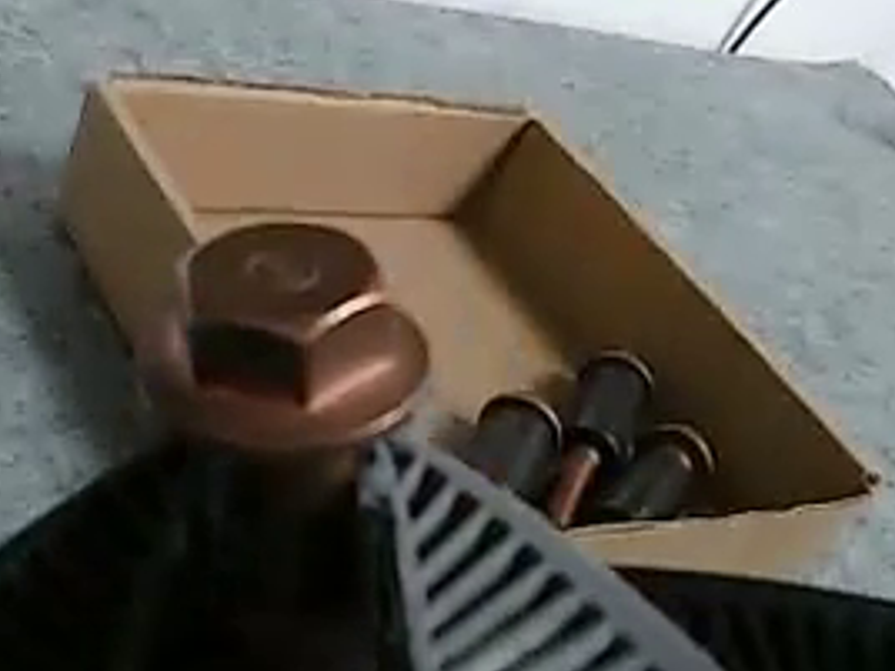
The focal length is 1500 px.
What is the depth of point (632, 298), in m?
0.421
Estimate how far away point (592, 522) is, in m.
0.349
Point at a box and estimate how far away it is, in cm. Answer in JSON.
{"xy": [505, 248], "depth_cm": 45.7}
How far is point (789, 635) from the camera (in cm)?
12.5
